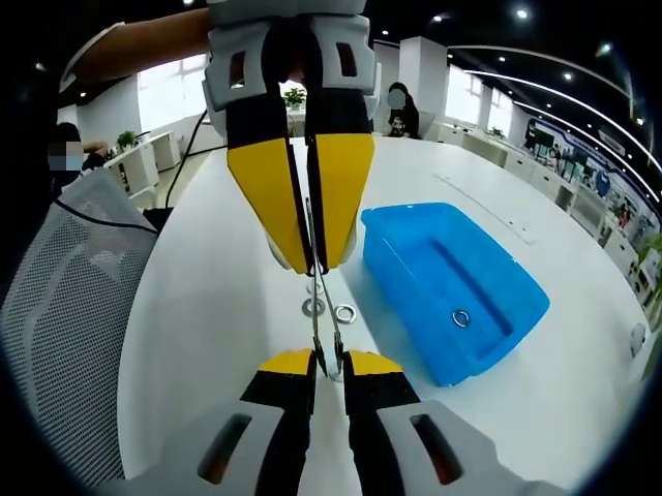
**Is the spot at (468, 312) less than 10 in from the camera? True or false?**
true

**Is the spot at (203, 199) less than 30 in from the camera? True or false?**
true

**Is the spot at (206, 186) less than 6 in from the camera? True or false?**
false

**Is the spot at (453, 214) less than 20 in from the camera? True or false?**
true

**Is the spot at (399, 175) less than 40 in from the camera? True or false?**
true

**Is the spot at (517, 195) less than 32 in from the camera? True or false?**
true

